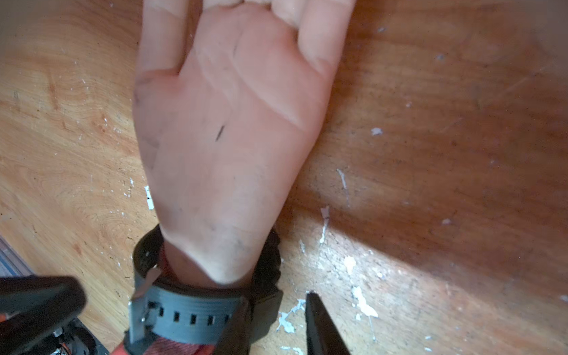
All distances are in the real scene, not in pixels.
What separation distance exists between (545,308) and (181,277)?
15.5cm

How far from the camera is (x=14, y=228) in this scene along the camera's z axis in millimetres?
365

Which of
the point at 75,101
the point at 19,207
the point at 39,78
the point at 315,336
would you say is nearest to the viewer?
the point at 315,336

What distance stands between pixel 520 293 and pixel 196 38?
0.552ft

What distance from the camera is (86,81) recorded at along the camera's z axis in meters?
0.201

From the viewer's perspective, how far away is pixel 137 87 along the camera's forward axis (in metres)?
0.106

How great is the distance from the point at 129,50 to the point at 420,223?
0.720 feet

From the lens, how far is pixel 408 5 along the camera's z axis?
9.4cm

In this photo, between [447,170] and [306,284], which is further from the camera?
[306,284]

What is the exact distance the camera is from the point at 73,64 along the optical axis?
20.5cm

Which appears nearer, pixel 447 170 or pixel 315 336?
pixel 315 336

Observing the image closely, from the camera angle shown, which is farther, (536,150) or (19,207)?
(19,207)

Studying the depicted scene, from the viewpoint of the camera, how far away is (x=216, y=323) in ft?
0.339

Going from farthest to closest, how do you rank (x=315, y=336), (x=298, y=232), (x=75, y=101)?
1. (x=75, y=101)
2. (x=298, y=232)
3. (x=315, y=336)

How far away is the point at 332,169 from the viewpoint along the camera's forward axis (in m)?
0.119

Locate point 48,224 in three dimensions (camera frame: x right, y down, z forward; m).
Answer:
(-0.314, 0.059, 0.297)

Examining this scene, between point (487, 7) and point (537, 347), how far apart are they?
127mm

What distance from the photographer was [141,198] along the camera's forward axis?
0.196 meters

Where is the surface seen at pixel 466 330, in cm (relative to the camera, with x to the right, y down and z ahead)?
(8.3, 6.5, 10.5)

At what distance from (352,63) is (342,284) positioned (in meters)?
0.107

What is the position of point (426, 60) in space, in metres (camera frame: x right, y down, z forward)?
(0.058, -0.045, 0.094)

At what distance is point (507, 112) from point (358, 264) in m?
0.086

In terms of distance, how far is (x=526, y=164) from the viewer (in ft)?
0.285
